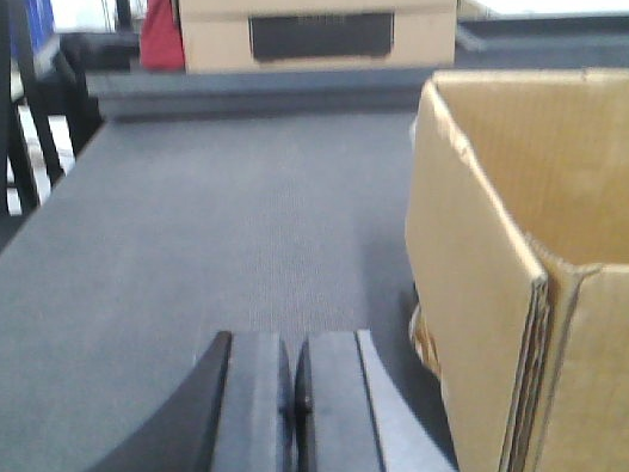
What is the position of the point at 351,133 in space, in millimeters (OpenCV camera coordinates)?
(57, -158, 905)

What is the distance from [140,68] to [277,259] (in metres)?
0.515

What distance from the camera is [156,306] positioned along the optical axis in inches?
21.33

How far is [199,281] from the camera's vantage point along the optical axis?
1.888ft

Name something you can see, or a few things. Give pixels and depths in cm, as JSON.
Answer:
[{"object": "carton", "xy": [547, 286], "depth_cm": 23.3}]

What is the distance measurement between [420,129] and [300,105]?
541mm

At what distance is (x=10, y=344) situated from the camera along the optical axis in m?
0.493

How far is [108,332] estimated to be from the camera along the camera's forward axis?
50.8 centimetres

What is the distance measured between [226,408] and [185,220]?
618 millimetres

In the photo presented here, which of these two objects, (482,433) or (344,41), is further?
(344,41)

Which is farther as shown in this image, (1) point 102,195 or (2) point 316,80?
(2) point 316,80

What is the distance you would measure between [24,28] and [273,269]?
0.976 metres

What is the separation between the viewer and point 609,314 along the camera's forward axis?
0.743 feet

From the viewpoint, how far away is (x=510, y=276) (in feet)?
0.849

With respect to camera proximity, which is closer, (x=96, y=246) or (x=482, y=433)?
(x=482, y=433)

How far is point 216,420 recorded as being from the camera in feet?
0.260

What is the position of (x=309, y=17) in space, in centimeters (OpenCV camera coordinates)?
(-0.7, -35.1, 93.0)

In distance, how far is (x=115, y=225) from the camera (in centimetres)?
67.5
